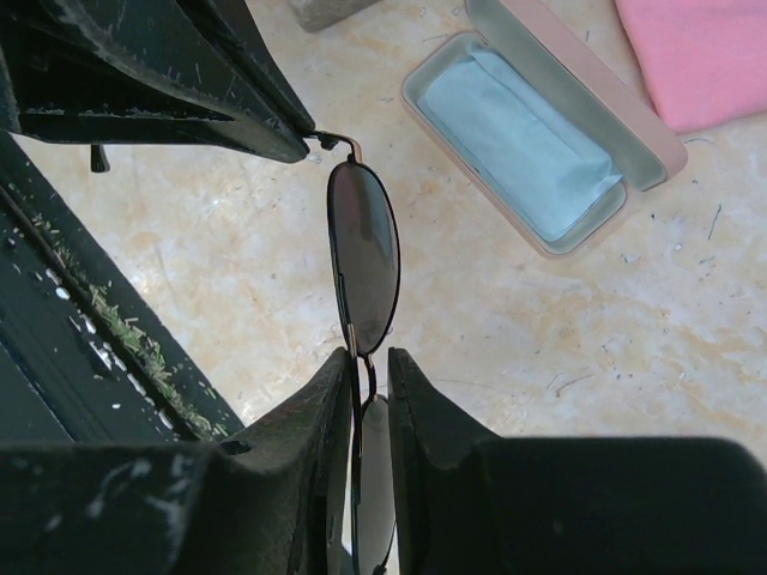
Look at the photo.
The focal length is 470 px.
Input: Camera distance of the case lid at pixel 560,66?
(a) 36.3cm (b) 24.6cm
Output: (b) 24.6cm
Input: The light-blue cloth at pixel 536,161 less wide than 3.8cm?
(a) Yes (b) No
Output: (b) No
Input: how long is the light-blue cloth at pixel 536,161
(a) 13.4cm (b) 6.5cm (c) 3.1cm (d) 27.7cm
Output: (a) 13.4cm
